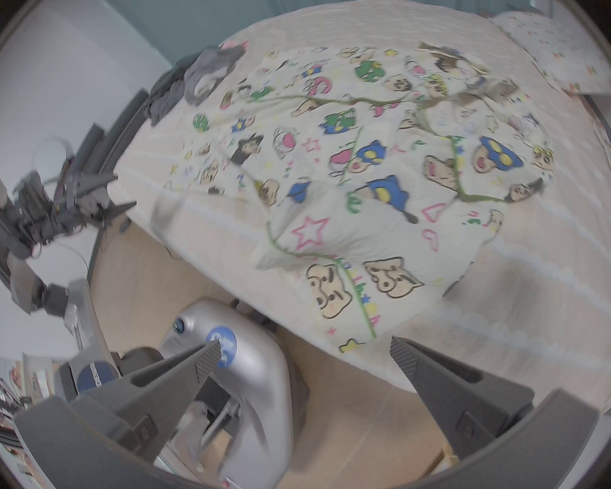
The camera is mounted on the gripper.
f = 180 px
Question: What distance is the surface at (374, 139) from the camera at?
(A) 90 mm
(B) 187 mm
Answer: B

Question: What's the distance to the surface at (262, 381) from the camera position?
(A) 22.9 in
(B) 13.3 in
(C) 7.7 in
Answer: B

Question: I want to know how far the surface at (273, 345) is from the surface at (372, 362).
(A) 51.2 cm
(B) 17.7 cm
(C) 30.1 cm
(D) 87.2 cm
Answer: C

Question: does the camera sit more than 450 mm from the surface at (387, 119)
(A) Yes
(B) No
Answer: B

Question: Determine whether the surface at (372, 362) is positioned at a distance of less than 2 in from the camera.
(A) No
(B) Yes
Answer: A

